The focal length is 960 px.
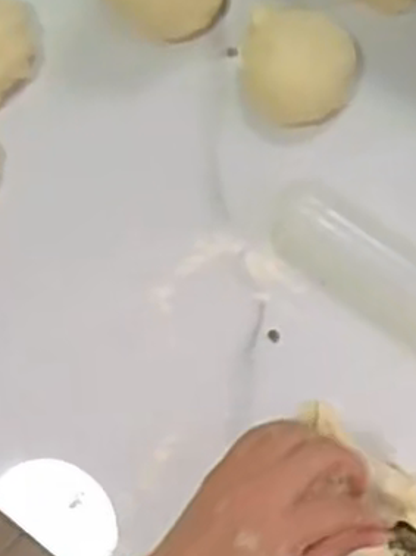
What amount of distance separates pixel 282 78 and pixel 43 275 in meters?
0.18

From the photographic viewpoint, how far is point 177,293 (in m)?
0.58

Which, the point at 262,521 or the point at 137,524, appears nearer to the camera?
the point at 262,521

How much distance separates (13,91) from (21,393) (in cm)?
17.9

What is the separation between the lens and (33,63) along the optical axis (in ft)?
2.00

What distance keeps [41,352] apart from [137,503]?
108mm

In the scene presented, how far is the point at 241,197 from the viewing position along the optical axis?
58.7 cm

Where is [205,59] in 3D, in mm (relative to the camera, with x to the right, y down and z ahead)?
(-1, -131, 607)

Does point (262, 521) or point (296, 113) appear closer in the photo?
point (262, 521)

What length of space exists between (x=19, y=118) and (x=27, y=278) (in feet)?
0.31

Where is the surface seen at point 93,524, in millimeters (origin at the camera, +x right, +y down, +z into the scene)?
(-67, 143, 555)

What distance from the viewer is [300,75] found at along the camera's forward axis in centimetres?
56.1

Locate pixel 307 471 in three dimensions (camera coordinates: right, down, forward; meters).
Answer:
(0.049, 0.096, 0.466)

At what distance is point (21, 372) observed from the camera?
0.58 m

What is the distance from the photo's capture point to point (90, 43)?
0.62 m

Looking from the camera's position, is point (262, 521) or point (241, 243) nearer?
point (262, 521)

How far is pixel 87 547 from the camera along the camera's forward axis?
21.57 inches

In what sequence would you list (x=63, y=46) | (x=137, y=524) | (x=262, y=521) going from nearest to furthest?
(x=262, y=521) → (x=137, y=524) → (x=63, y=46)

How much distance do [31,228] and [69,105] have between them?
0.256ft

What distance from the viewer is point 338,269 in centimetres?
55.7

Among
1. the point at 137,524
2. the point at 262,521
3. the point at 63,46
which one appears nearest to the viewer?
the point at 262,521

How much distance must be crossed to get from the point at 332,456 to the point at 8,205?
0.841ft

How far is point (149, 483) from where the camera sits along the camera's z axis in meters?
0.56
